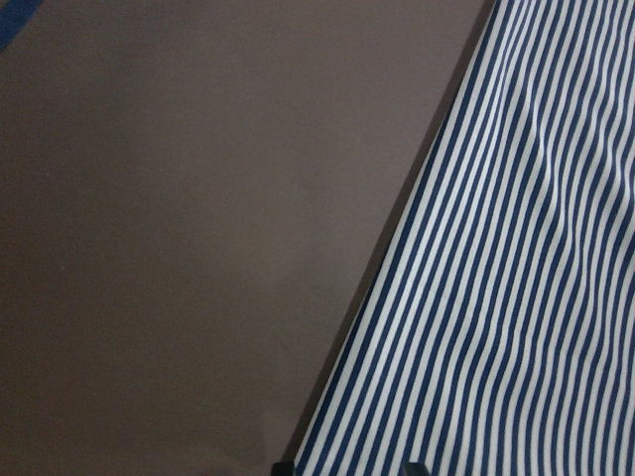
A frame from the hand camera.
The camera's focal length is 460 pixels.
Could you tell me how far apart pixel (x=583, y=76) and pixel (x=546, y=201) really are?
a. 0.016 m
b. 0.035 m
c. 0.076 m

c.

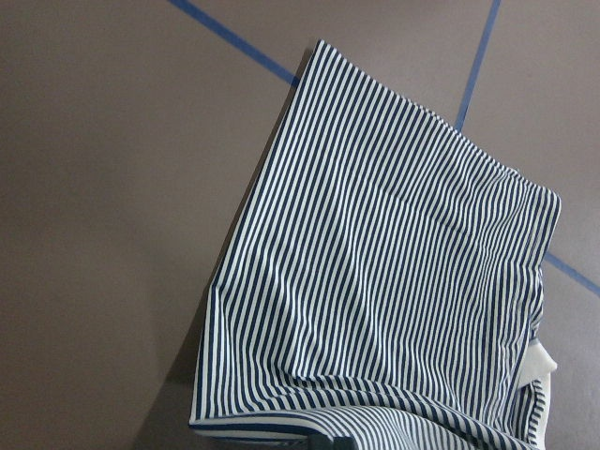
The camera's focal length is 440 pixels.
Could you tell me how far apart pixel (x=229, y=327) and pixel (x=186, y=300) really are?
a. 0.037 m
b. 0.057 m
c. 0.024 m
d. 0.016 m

a.

